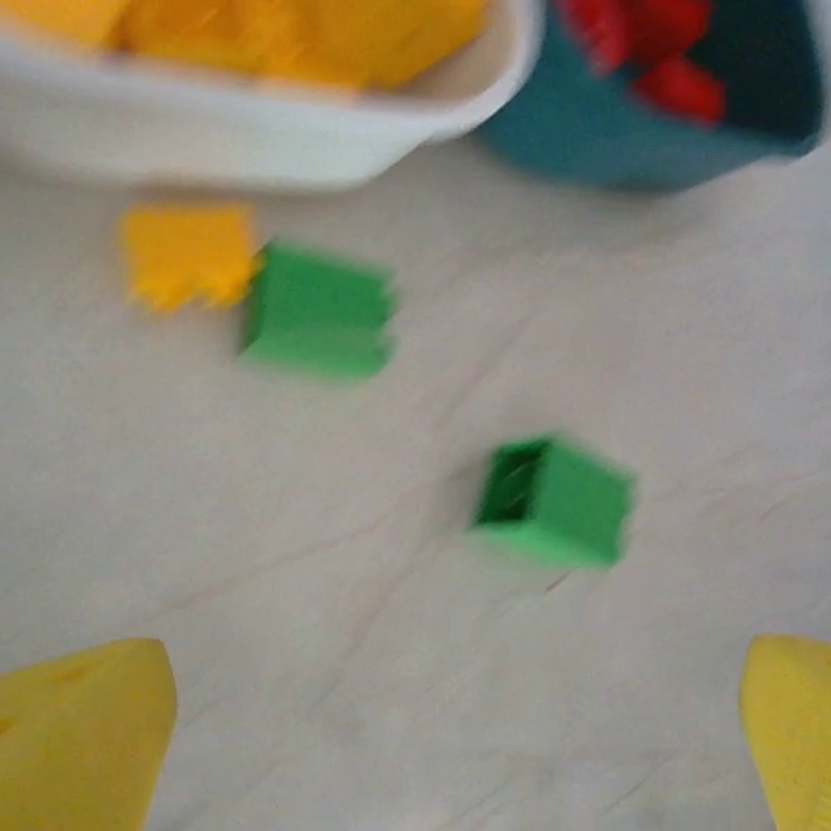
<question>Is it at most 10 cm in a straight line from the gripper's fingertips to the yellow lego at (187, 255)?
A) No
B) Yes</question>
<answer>A</answer>
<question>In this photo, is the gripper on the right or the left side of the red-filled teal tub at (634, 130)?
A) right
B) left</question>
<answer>B</answer>
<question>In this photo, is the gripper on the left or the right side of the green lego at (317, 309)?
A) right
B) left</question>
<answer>A</answer>
